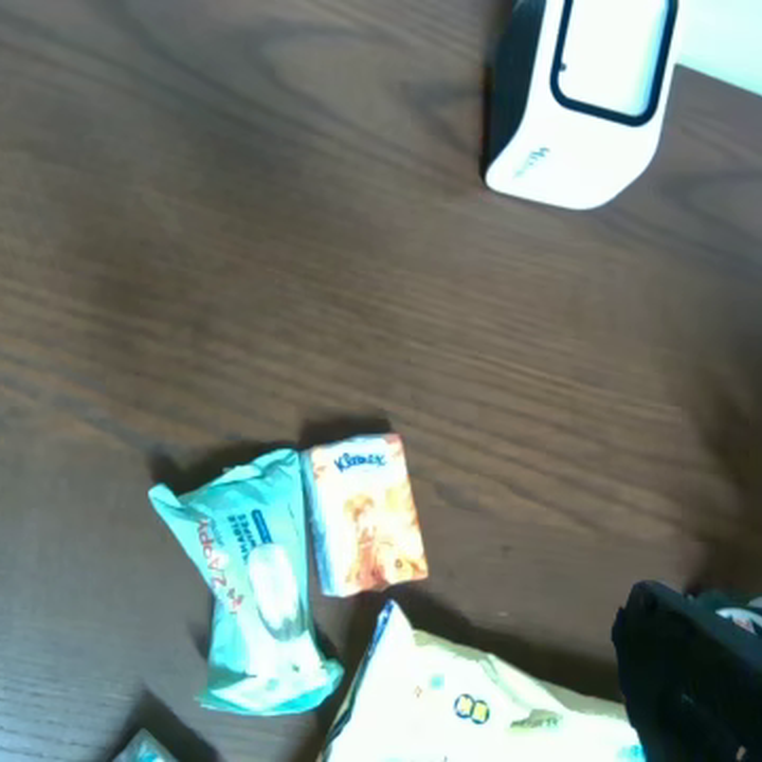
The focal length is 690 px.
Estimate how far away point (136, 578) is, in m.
0.33
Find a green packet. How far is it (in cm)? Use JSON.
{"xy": [236, 521], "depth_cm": 31.5}
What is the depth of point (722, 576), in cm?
42.5
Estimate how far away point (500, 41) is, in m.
0.45
